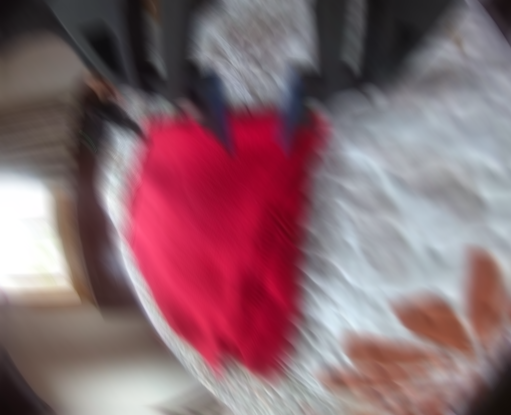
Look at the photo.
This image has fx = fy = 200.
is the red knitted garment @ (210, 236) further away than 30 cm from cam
no
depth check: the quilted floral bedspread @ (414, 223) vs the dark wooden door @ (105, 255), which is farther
the dark wooden door
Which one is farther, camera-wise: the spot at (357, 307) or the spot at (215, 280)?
the spot at (215, 280)
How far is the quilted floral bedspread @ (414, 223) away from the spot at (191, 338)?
roughly 25.4 cm
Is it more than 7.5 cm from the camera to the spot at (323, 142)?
yes
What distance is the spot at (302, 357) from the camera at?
roughly 10.2 cm
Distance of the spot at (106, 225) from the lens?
roughly 110.3 cm
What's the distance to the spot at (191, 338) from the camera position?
roughly 18.9 cm
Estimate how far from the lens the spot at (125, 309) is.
roughly 126.8 cm
